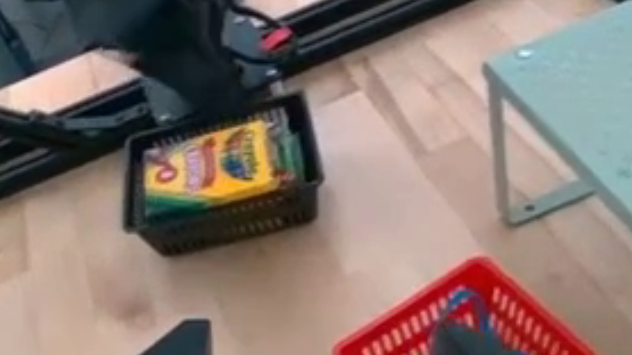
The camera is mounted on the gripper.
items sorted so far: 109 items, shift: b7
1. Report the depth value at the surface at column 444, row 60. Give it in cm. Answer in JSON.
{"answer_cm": 69.3}
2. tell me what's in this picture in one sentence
a black basket holding a yellow crayola box and a red basket sit near a pale green table, with dark equipment at the top.
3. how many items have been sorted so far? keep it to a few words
109 items
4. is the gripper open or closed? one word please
open
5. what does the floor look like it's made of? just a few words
light wood or wood-look planks
